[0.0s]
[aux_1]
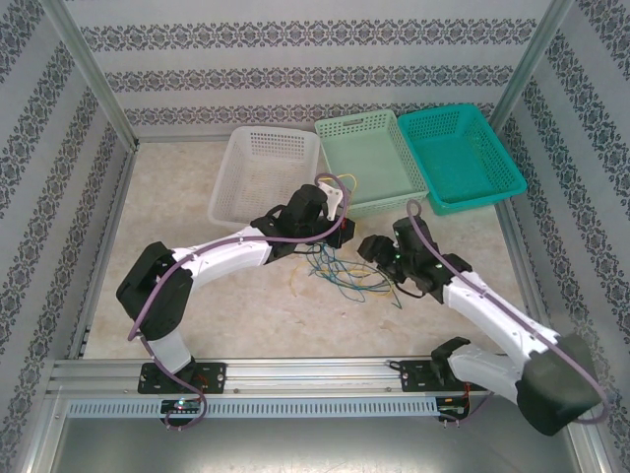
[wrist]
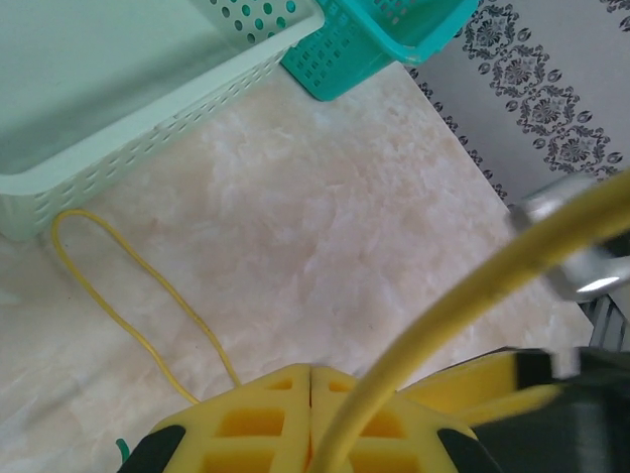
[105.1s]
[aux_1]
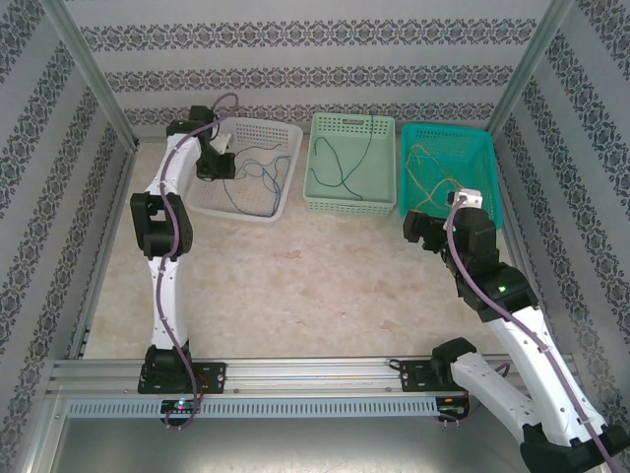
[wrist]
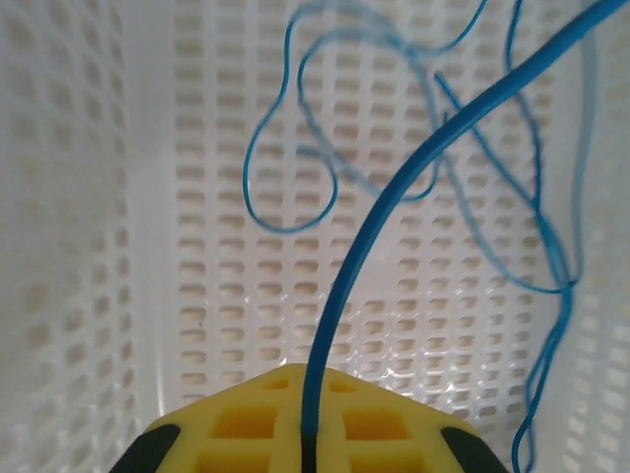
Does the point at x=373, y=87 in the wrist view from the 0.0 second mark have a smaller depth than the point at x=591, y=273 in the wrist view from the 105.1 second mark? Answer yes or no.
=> no
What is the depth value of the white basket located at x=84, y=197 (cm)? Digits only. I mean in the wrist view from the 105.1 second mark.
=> 11.7
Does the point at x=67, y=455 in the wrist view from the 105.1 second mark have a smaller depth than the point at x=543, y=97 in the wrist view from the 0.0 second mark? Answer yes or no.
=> yes
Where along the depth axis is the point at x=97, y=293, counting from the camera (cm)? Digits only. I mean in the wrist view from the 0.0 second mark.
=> 21.8
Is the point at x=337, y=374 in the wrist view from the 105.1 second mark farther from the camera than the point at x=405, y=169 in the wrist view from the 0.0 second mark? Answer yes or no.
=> no
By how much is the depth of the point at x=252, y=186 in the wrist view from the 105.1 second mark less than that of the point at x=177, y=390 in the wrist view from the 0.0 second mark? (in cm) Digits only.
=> 6.1
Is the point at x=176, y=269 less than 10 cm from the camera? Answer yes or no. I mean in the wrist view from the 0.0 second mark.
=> no
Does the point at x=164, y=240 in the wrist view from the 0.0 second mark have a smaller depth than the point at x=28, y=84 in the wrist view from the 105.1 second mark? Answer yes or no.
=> no
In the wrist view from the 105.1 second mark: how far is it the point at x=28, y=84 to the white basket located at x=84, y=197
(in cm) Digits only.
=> 3.4
